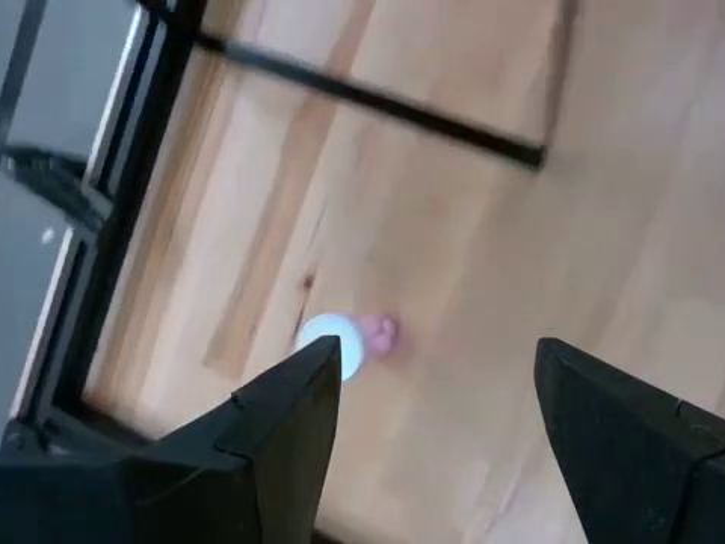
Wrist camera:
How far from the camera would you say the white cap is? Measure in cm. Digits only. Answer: 18
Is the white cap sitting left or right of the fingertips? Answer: left
